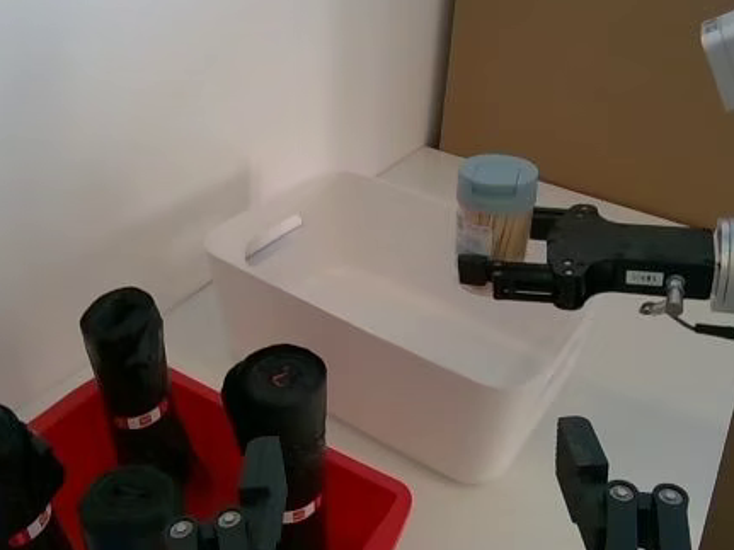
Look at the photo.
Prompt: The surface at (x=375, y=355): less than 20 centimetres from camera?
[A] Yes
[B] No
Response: B

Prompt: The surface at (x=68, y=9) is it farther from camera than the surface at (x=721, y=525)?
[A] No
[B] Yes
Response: A

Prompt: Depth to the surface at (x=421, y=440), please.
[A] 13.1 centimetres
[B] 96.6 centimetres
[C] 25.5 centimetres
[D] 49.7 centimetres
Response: D

